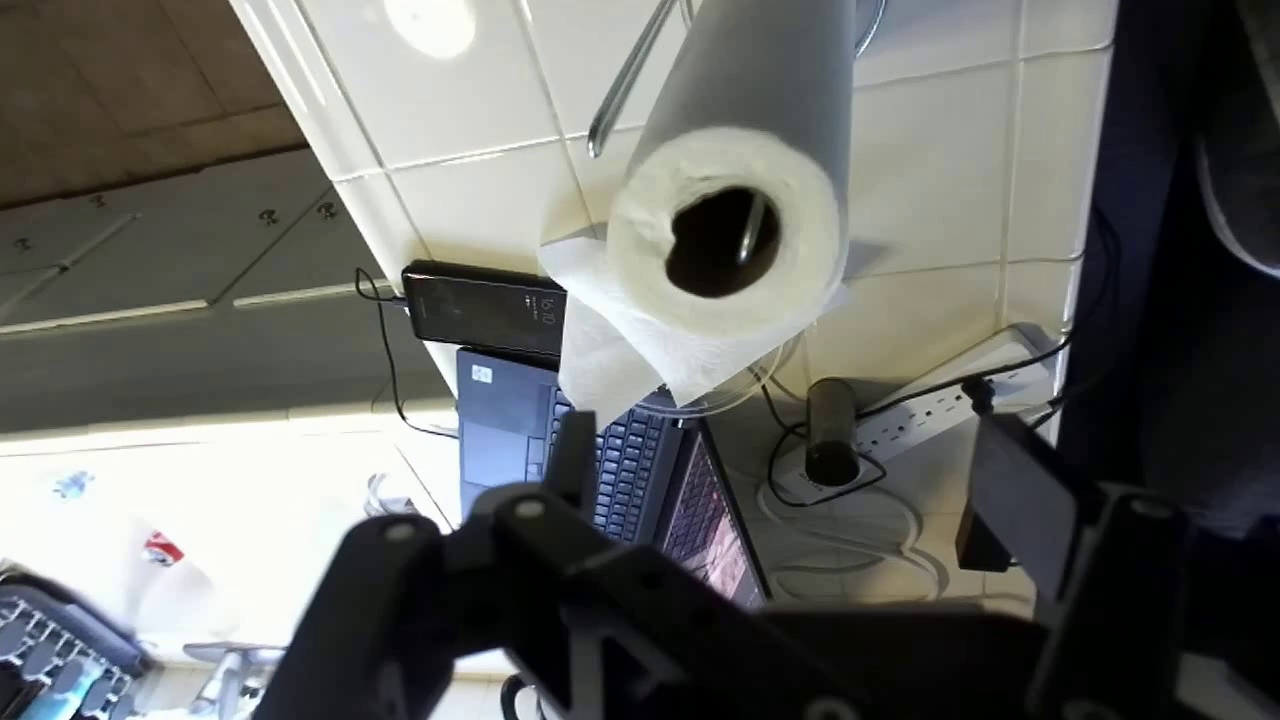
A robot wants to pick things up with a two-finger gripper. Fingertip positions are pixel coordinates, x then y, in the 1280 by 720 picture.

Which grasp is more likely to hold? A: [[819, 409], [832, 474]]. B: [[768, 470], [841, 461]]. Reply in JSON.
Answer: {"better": "A", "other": "finger_hits_object"}

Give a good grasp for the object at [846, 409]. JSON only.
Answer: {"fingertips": [[792, 442], [870, 441]]}

